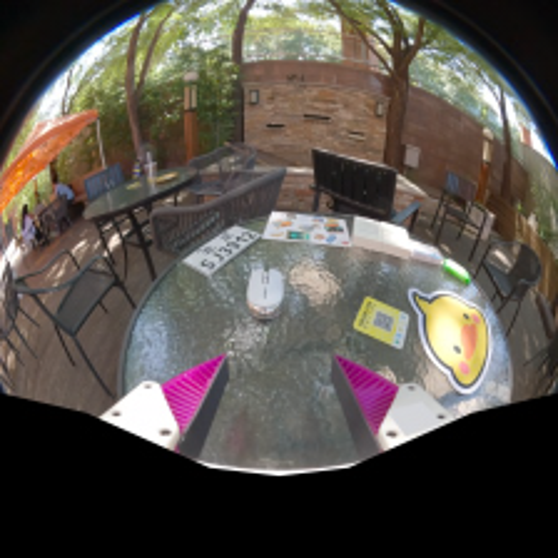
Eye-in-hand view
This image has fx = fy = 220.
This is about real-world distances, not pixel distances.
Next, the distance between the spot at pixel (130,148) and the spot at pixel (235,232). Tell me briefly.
approx 4.37 meters
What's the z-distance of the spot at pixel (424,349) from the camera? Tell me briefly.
Close to 0.28 meters.
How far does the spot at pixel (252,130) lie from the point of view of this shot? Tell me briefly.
Depth: 3.27 meters.
